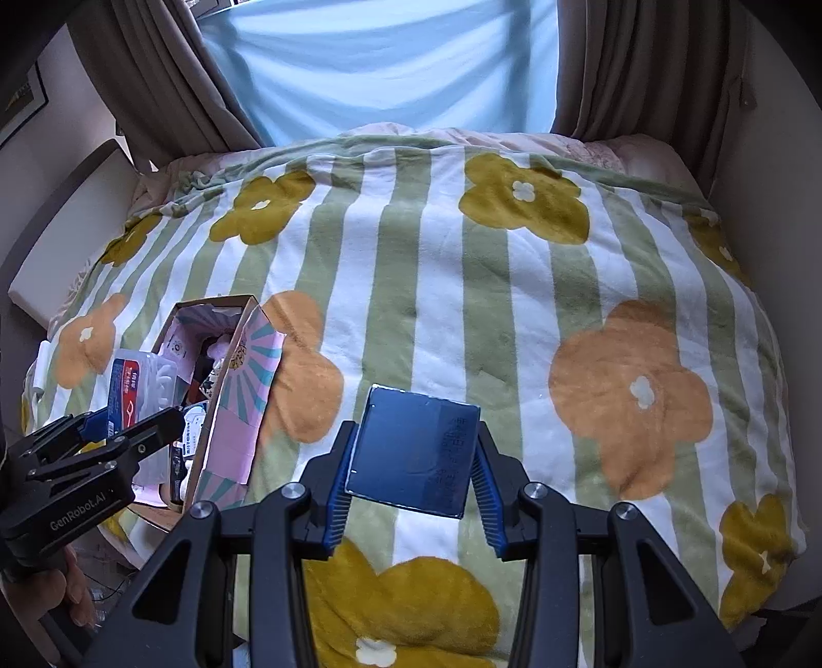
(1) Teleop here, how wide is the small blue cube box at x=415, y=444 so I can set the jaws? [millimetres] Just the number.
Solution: 37
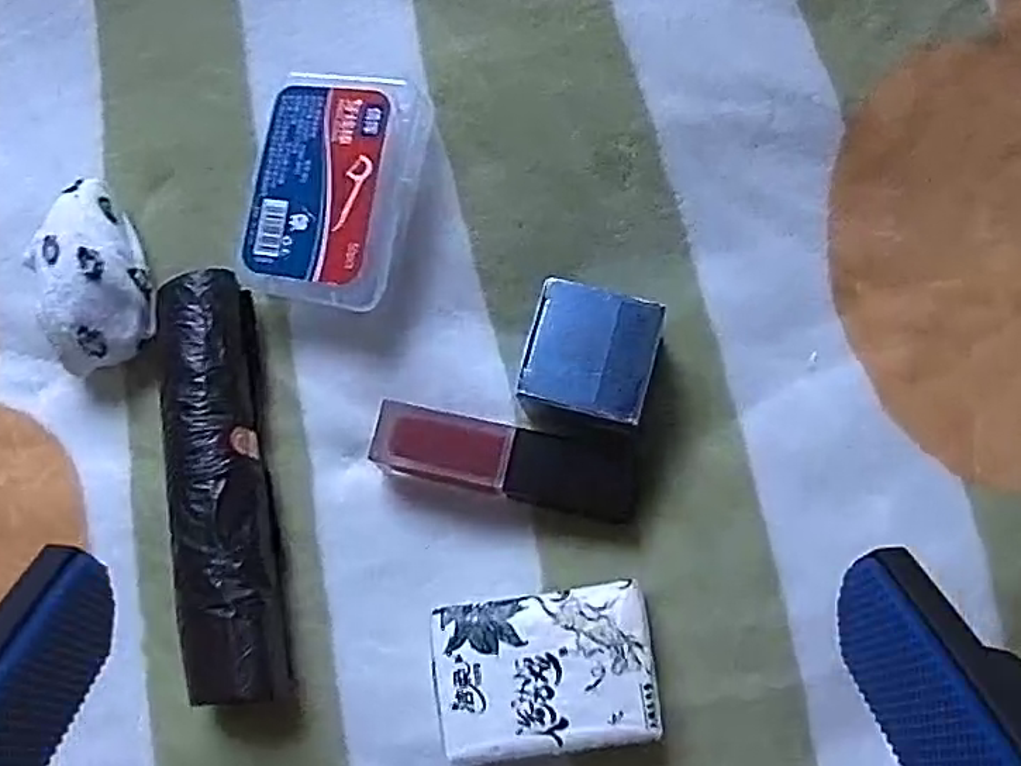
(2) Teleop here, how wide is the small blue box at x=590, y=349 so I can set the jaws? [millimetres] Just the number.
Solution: 37
